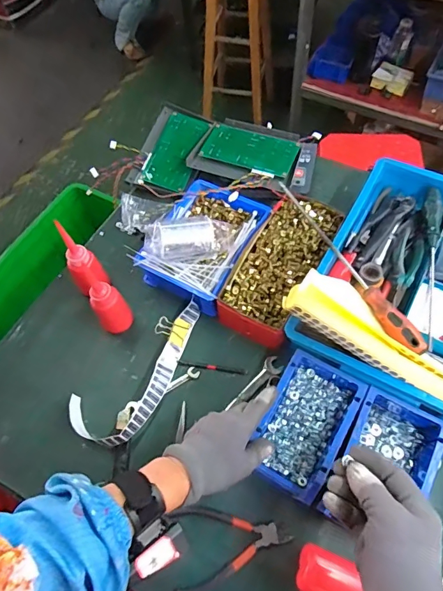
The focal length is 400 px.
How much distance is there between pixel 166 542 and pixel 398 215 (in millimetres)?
555

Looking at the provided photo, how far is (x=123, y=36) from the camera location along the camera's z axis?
217.1 centimetres

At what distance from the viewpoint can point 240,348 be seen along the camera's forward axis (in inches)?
24.79

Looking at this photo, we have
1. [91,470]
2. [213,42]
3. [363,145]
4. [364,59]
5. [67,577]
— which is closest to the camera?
[67,577]

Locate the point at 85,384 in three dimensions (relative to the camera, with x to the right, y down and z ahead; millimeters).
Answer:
(-205, 135, 610)

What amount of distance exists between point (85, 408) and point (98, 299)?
165 mm

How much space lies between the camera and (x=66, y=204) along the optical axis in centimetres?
128.7

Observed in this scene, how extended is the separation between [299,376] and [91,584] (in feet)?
1.093

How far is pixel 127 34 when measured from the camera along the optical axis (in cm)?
217.6

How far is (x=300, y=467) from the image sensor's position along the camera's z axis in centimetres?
51.8

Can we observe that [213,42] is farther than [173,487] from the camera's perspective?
Yes

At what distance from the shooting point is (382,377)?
508 mm

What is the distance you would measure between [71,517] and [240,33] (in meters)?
2.110

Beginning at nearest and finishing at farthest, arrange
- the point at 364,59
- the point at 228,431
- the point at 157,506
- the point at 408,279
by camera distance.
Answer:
the point at 157,506 → the point at 228,431 → the point at 408,279 → the point at 364,59

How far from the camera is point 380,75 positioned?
1.479 metres

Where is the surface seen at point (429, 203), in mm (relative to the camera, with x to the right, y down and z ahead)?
(328, -146, 638)

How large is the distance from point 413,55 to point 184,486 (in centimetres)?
172.7

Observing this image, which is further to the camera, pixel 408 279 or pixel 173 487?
pixel 408 279

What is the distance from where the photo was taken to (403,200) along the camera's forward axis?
0.657m

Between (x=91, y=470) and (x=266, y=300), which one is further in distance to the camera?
(x=266, y=300)

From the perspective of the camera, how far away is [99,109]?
6.758ft

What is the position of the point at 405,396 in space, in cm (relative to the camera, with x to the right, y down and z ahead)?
(23.0, 12.7, 50.5)

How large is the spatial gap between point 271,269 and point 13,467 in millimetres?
471
